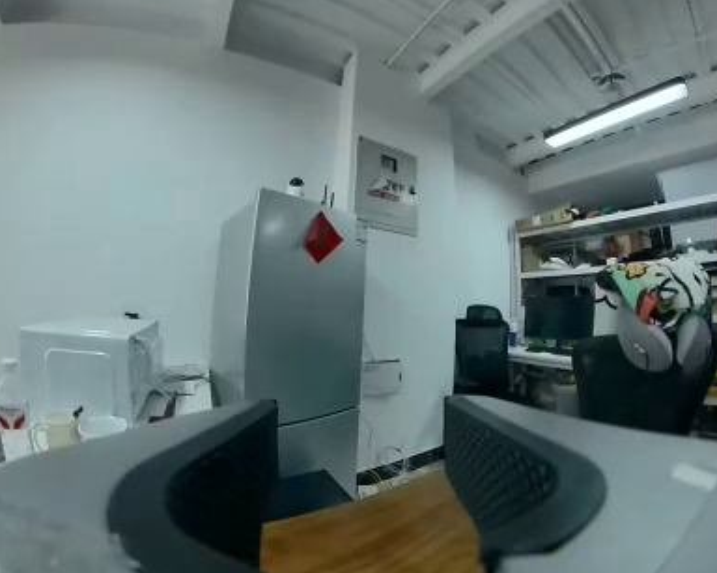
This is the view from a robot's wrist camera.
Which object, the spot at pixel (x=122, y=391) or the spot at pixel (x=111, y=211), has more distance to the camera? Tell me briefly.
The spot at pixel (x=111, y=211) is further away.

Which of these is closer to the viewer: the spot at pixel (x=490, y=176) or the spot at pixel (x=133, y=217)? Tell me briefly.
The spot at pixel (x=133, y=217), I think.

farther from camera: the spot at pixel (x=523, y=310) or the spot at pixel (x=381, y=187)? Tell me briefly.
Looks like the spot at pixel (x=523, y=310).

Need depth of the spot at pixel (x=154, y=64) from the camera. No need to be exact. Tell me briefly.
It's 112cm away.

